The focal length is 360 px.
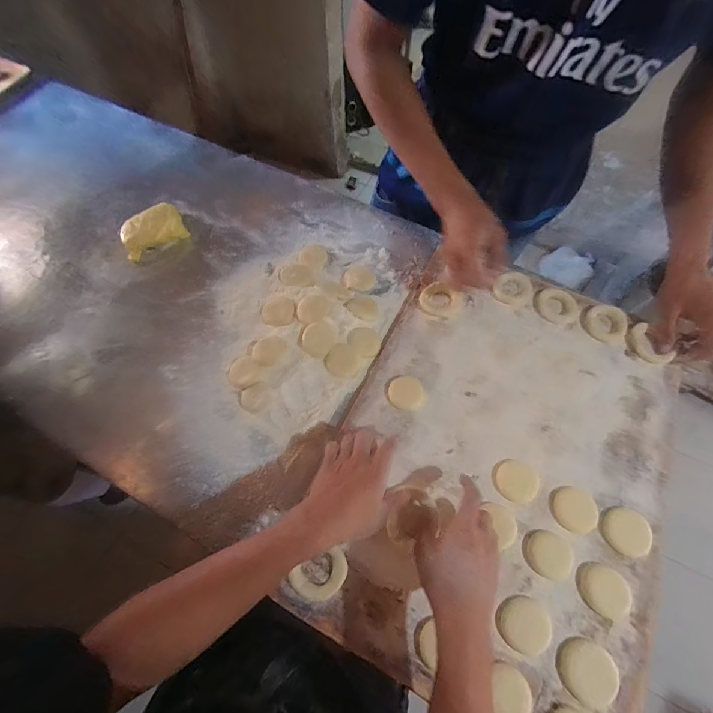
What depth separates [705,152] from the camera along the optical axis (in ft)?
1.687

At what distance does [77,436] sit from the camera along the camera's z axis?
0.520m

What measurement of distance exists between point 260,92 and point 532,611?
81.41 inches

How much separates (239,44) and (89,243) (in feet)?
4.528

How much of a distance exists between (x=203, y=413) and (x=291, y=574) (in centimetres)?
24.9

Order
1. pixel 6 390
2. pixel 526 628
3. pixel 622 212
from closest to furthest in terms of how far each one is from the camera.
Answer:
1. pixel 526 628
2. pixel 6 390
3. pixel 622 212

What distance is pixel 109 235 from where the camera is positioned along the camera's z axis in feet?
2.168

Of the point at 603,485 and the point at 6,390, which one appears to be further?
the point at 6,390

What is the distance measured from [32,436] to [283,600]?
705 mm

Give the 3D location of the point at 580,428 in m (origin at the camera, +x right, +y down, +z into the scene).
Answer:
(0.314, 0.101, 0.509)

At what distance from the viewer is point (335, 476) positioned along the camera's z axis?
40.3cm

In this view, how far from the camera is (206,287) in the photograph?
2.111 ft

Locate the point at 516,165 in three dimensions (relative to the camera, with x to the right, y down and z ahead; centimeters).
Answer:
(25.2, -30.2, 57.1)

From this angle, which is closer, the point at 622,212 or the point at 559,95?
the point at 559,95

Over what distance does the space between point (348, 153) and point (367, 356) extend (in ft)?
5.968

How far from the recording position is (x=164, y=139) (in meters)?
0.791

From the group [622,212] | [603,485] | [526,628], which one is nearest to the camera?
[526,628]

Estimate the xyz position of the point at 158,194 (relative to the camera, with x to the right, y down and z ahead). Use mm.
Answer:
(-406, -332, 742)

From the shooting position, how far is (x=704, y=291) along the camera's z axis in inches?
20.57

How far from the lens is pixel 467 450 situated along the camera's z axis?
0.498 meters

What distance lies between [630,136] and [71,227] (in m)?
1.778

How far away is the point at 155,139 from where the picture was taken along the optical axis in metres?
0.789

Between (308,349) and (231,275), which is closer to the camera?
(308,349)
